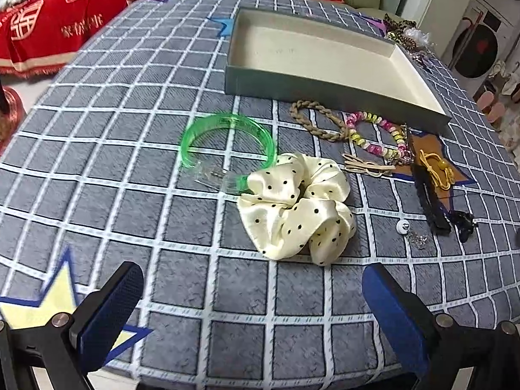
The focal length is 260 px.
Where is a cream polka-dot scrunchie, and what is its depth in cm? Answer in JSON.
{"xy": [294, 207], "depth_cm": 15.2}
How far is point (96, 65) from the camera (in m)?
0.27
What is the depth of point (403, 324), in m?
0.07
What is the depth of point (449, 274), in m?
0.18
